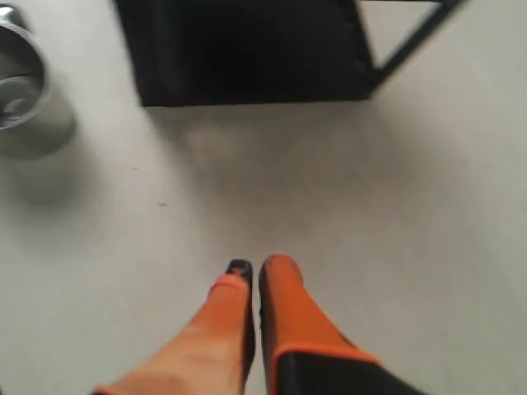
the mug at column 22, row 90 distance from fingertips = 31.7 centimeters
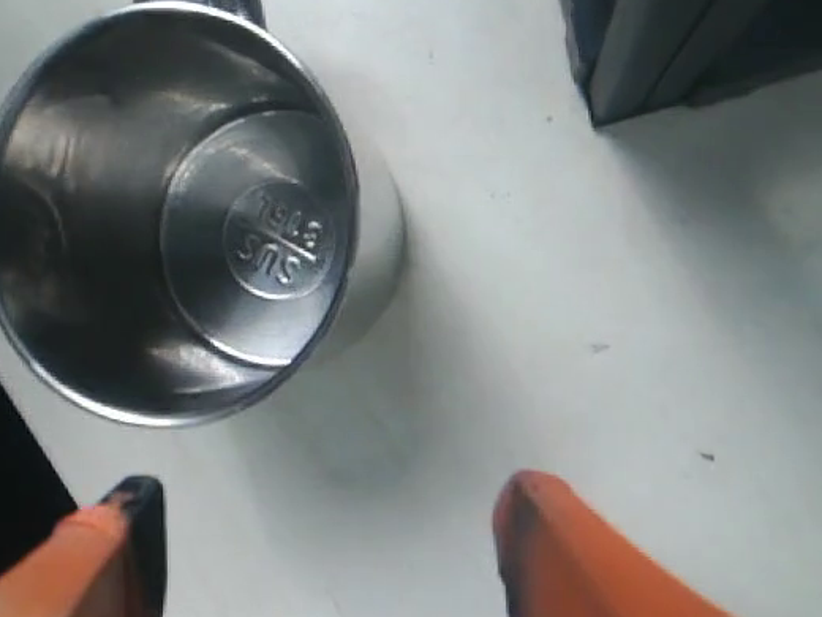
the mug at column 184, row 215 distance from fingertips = 12.0 centimeters
